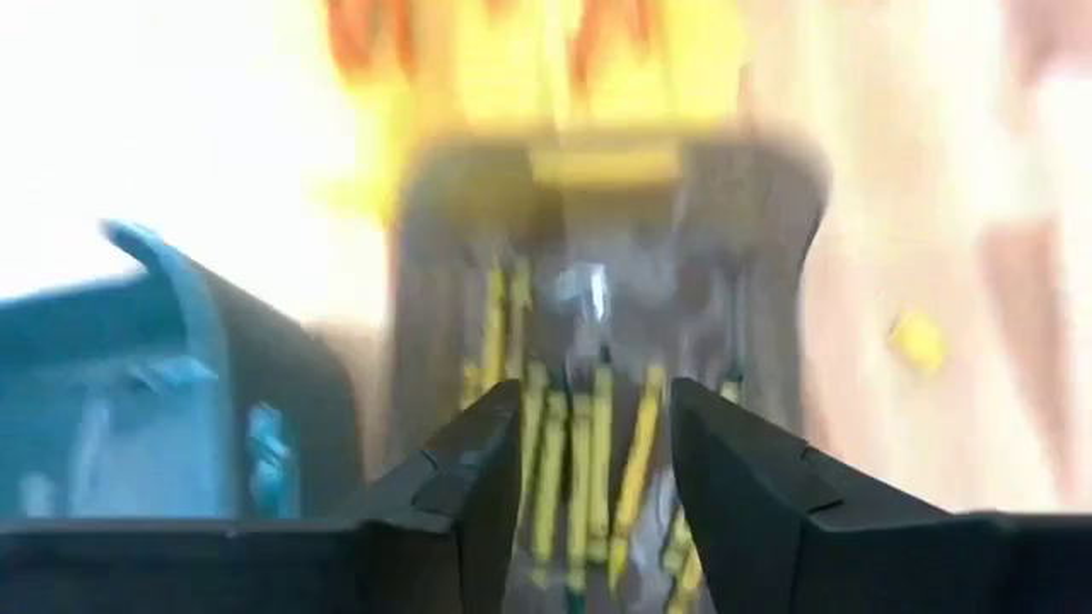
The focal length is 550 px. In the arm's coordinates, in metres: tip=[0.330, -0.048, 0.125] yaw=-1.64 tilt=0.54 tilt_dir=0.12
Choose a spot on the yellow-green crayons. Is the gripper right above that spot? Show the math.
Yellow-green crayons: pixel (635, 469)
Where the gripper would land: (608, 411)
Offset right in the picture ≈ 0.011 m
Offset up in the picture ≈ -0.024 m
Picture right, in the arm's axes = (cos(yaw), sin(yaw)) = (cos(-1.64), sin(-1.64)) = (-0.069, -0.998)
Picture up, in the arm's axes = (-sin(yaw), cos(yaw)) = (0.998, -0.069)
Move = offset right · picture right + offset up · picture up = 0.011 · (-0.069, -0.998) + (-0.024) · (0.998, -0.069) = (-0.025, -0.009) m
Goal = tip + move = (0.330, -0.048) + (-0.025, -0.009) = (0.305, -0.057) m
Distance to move = √((-0.025)² + (-0.009)²) = 0.027 m
Lined up (within 0.02 m)? 0.027 ≥ 0.02, so no
